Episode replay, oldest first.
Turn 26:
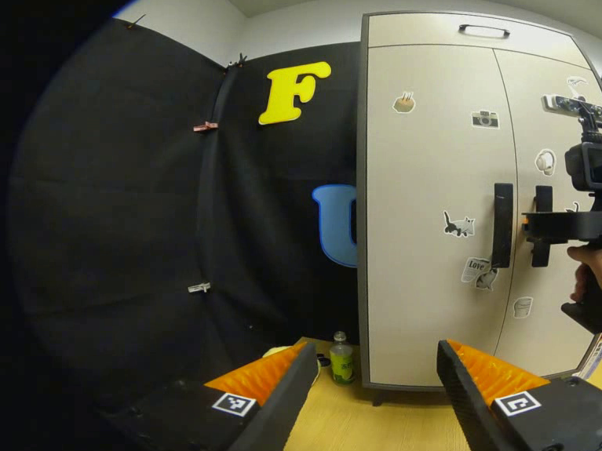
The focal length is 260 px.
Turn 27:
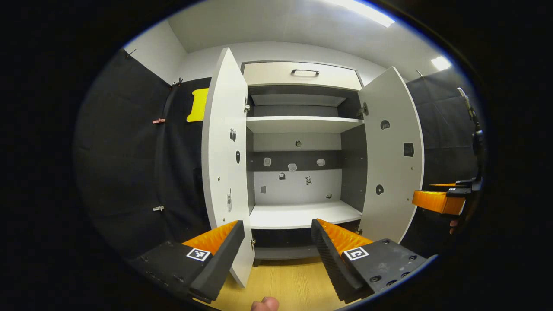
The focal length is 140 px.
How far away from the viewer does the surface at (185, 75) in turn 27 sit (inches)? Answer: 33.2 inches
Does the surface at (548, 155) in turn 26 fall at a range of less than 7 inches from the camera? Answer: nope
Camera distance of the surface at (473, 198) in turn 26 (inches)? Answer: 12.9 inches
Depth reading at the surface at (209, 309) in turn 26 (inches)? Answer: 39.9 inches
